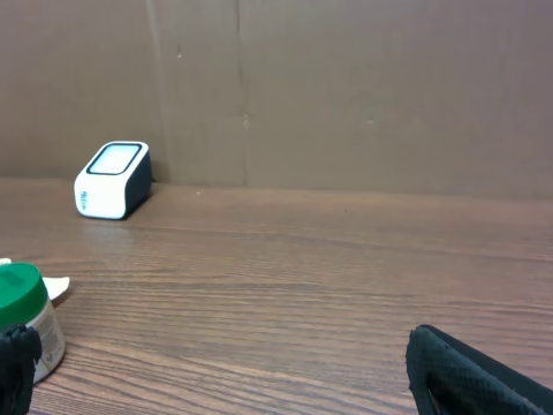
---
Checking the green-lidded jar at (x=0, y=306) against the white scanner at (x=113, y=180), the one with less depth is the green-lidded jar.
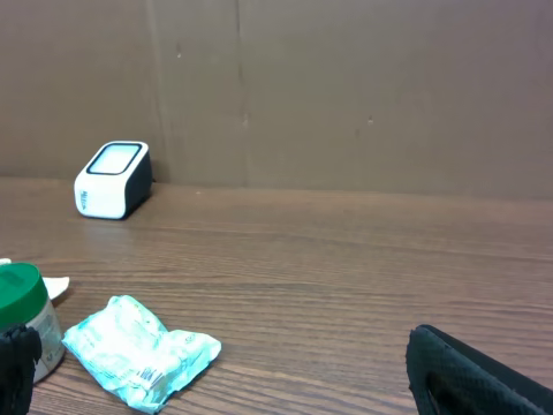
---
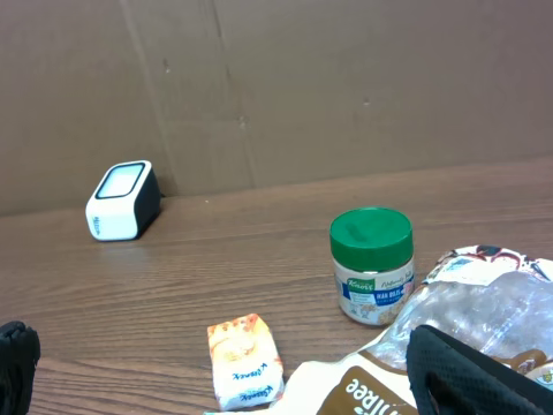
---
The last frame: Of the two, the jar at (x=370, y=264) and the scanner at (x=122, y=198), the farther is the scanner.
